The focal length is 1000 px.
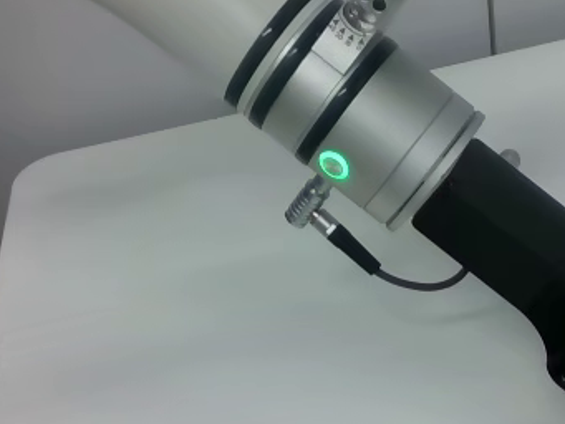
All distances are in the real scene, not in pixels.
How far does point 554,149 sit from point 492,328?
14.3 cm

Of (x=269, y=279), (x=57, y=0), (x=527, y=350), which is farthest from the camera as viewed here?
(x=57, y=0)

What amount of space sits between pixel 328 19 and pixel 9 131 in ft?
1.250

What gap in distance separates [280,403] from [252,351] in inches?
1.49

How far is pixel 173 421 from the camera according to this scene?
44.4 centimetres

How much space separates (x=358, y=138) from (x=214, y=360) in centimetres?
16.3

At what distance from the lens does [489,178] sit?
0.360 metres

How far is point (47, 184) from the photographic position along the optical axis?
2.060ft

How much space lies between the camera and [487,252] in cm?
36.3

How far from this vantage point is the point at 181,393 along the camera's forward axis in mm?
457

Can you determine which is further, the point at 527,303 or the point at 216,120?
the point at 216,120

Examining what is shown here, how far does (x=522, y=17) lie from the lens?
2.164 ft

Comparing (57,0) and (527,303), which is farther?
(57,0)

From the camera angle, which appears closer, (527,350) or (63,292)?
(527,350)

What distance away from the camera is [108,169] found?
0.626 meters

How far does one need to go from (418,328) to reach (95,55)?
0.306 m

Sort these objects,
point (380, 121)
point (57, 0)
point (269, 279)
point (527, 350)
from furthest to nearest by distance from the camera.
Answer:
point (57, 0), point (269, 279), point (527, 350), point (380, 121)

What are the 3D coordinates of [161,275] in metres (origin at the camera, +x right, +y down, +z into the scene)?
(-0.064, 0.034, 0.530)

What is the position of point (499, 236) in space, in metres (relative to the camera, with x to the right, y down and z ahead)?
(0.078, 0.009, 0.357)

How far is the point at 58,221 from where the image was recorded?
0.593m

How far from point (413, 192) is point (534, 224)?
45mm

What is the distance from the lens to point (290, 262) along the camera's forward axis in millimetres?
517

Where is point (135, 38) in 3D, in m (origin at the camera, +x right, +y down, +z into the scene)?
(-0.093, -0.109, 0.647)
